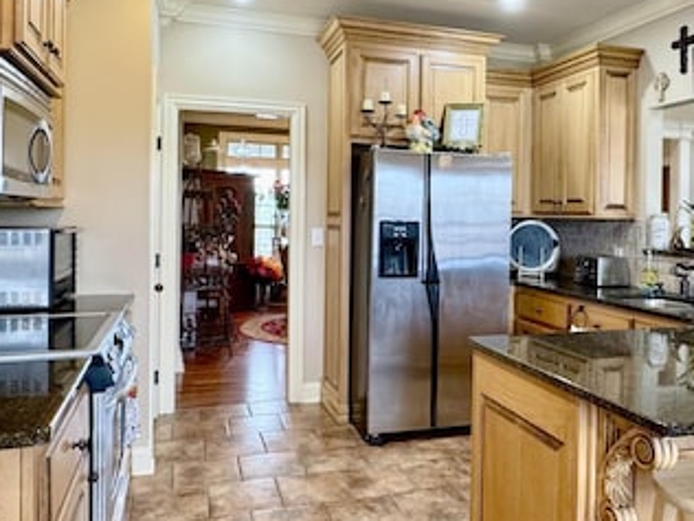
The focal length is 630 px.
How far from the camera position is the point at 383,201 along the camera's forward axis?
3.67 metres

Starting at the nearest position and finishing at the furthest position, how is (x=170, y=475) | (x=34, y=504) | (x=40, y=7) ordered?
(x=34, y=504), (x=40, y=7), (x=170, y=475)

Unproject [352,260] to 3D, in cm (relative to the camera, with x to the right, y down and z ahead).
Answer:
(5, -1, 406)

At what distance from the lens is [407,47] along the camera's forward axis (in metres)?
4.06

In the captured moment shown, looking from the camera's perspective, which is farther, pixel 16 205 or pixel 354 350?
pixel 354 350

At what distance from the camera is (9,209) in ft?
10.3

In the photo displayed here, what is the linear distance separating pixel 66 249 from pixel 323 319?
1992 millimetres

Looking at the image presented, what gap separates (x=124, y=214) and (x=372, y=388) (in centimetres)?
168

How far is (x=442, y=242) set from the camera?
3777mm

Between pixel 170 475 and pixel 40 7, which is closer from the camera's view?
pixel 40 7

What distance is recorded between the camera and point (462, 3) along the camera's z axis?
395 centimetres

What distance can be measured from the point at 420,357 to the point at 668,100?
2.23 meters

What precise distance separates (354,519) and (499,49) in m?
3.64

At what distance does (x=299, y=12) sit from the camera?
422 cm

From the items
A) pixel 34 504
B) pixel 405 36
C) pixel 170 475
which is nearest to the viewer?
pixel 34 504

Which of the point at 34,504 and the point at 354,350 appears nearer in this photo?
the point at 34,504

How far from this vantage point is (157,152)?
12.7ft

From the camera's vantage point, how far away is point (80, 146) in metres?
3.20

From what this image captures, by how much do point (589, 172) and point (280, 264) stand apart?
581cm

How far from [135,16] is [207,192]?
4420 mm

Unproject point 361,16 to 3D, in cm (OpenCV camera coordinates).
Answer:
(11, -167, 420)

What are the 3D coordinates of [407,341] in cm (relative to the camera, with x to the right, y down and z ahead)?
(38, 47, 380)

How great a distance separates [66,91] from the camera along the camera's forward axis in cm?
316
